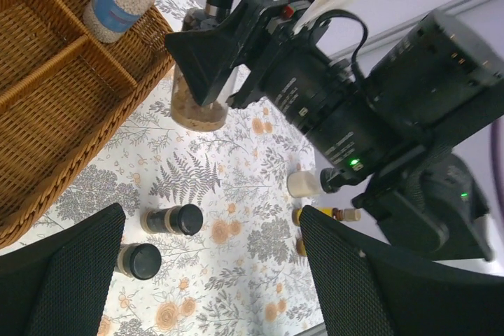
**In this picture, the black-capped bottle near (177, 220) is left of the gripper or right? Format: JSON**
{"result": "left"}

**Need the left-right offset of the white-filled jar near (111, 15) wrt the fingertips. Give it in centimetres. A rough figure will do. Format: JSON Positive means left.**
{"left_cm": 14}

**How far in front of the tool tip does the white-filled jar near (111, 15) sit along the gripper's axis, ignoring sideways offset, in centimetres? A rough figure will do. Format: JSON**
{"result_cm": 33}

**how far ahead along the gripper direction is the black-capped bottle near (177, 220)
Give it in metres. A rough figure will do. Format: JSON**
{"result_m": 0.12}

